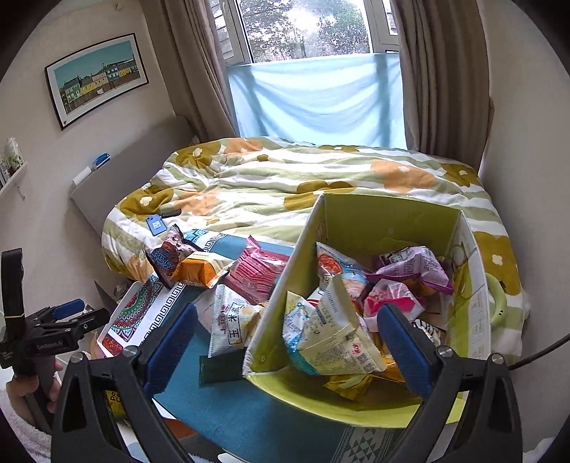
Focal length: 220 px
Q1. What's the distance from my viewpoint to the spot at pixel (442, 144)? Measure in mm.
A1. Close to 936 mm.

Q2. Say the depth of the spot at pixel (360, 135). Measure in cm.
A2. Looks like 125.4 cm.

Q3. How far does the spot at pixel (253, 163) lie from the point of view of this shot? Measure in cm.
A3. Looks like 108.4 cm.

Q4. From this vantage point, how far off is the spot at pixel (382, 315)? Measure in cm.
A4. 9.8 cm.

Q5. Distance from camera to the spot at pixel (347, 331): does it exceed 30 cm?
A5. No

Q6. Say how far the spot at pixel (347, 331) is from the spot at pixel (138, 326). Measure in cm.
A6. 44.0 cm

